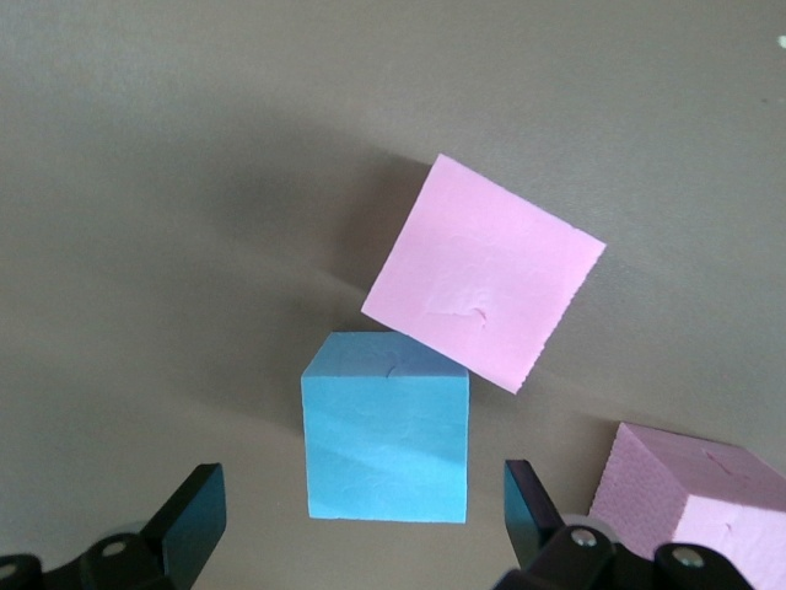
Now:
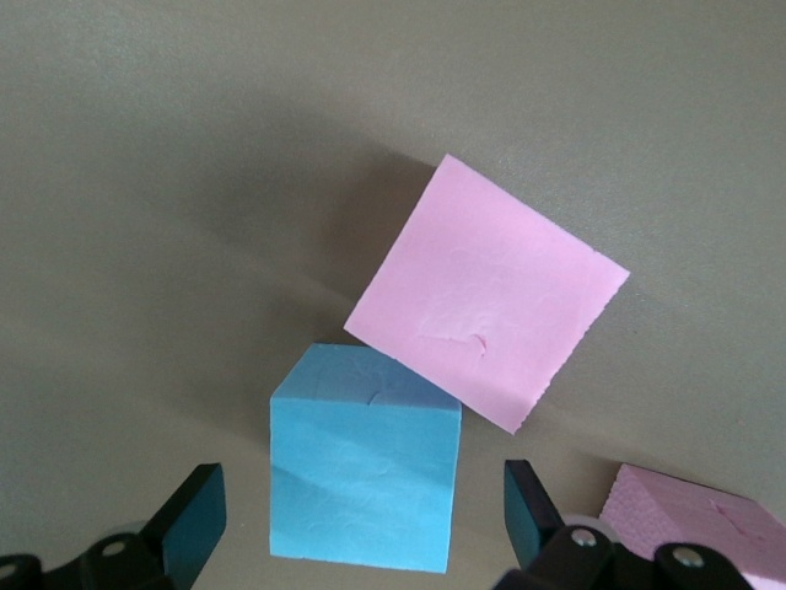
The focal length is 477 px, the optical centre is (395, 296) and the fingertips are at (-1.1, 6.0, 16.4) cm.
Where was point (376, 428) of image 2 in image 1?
[395, 397]
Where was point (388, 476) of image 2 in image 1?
[409, 439]
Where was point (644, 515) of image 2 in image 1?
[641, 465]
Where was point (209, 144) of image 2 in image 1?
[226, 159]
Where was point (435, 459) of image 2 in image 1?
[449, 421]
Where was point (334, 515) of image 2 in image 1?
[364, 478]
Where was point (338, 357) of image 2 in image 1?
[355, 342]
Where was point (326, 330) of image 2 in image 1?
[342, 319]
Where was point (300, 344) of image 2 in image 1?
[320, 333]
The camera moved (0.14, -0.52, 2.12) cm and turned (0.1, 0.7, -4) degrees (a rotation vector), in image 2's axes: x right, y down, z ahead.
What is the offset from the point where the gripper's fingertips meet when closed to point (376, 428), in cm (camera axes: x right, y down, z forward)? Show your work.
Match in image 1: (395, 397)
Lens distortion: small
Without the rotation = (395, 397) rotated by (-0.1, -0.7, 4) degrees = (382, 397)
Shift in y = 397 − 428 = -31 px
Pixels from centre = 397 − 296 = 101 px
Depth = (focal length × move down − pixels from centre × move ahead) / shift = (477 × (-0.52) − 101 × 2.12) / (-31) = (-248.04 − 214.12) / (-31) = -462.16 / (-31) = 14.9 cm
Right of the camera = (x − centre x) × depth / focal length = (376 − 395) × 14.9 / 477 = -0.6 cm
Down from the camera = (y − centre y) × depth / focal length = (428 − 296) × 14.9 / 477 = 4.1 cm
Offset = (right, down, depth) − fingertips = (-0.6, 4.1, 14.9) − (-1.1, 6.0, 16.4) = (0.5, -1.9, -1.5) cm
Between the fingers? no
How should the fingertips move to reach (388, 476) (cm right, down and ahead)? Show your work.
Match in image 1: (409, 439)
Lens distortion: small
Without the rotation = (409, 439) rotated by (-0.1, -0.7, 4) degrees = (393, 440)
Shift in y = 440 − 476 = -36 px
Pixels from centre = 440 − 296 = 144 px
Depth = (focal length × move down − pixels from centre × move ahead) / shift = (477 × (-0.52) − 144 × 2.12) / (-36) = (-248.04 − 305.28) / (-36) = -553.32 / (-36) = 15.4 cm
Right of the camera = (x − centre x) × depth / focal length = (388 − 395) × 15.4 / 477 = -0.2 cm
Down from the camera = (y − centre y) × depth / focal length = (476 − 296) × 15.4 / 477 = 5.8 cm
Offset = (right, down, depth) − fingertips = (-0.2, 5.8, 15.4) − (-1.1, 6.0, 16.4) = (0.9, -0.2, -1.0) cm
Between the fingers? yes
